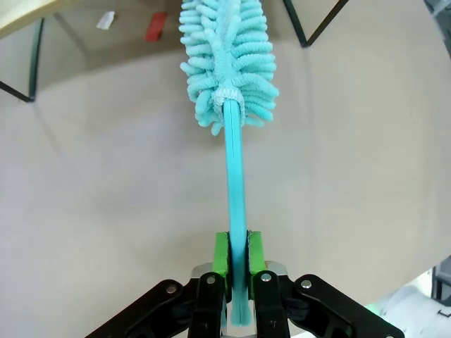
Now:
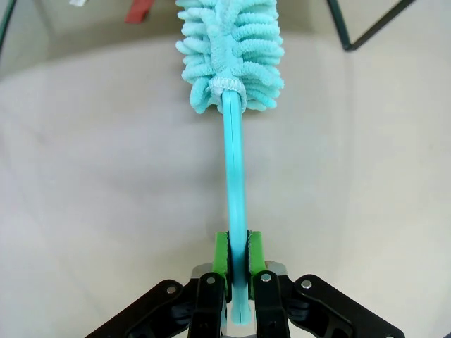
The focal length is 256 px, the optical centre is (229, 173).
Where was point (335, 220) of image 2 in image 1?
[309, 161]
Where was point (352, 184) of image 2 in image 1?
[317, 135]
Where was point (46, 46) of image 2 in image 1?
[83, 59]
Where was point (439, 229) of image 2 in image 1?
[398, 167]
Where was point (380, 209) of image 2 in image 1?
[343, 152]
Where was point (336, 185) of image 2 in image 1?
[306, 136]
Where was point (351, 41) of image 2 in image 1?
[307, 38]
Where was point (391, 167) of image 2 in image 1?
[346, 122]
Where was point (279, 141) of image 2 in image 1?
hidden
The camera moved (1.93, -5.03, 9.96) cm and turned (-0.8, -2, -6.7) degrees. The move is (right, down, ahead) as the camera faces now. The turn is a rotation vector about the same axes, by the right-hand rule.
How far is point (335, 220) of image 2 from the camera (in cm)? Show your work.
Match in image 1: (309, 161)
Lens distortion: too large to triangulate
Estimated depth ≈ 21.6 cm
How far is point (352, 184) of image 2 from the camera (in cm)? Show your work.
Match in image 1: (317, 135)
Lens distortion: too large to triangulate
Estimated depth ≈ 21.9 cm
